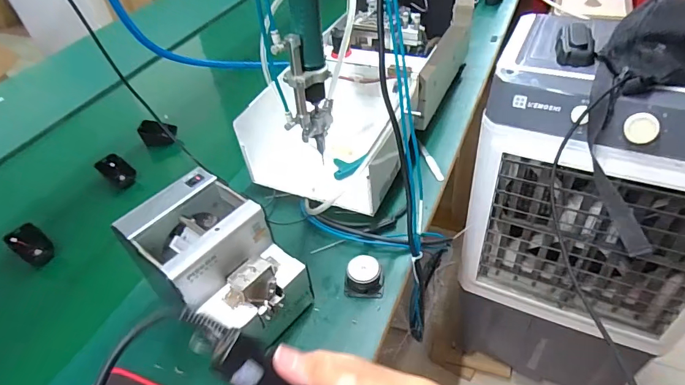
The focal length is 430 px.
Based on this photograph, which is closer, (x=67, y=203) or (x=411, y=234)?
(x=411, y=234)

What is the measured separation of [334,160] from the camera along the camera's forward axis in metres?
0.70

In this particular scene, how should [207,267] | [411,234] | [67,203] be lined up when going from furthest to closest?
[67,203] → [411,234] → [207,267]

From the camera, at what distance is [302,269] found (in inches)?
19.75

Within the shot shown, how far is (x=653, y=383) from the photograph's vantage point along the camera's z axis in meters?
1.12

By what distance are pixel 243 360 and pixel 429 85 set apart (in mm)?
552

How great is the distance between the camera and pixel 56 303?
1.987 ft

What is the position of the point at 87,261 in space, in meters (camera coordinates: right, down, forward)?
(-0.375, 0.102, 0.627)

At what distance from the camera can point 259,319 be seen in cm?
47.4

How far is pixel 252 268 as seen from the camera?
476 mm

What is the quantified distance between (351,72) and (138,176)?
0.48 m

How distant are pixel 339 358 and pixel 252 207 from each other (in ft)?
0.66

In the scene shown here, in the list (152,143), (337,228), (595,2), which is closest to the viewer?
(337,228)

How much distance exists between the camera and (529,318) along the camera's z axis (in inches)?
37.62

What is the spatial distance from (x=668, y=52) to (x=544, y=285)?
1.596 ft

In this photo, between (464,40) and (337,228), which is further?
(464,40)

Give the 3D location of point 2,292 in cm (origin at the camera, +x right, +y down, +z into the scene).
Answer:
(-49.5, 14.5, 62.0)

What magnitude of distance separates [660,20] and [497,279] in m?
0.55

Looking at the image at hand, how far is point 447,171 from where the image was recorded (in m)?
0.72

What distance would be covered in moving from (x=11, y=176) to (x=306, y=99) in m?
0.61

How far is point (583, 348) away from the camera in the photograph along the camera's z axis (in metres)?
0.93

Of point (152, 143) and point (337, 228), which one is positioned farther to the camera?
point (152, 143)

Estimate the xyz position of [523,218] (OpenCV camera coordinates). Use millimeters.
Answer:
(335, 48, 788)
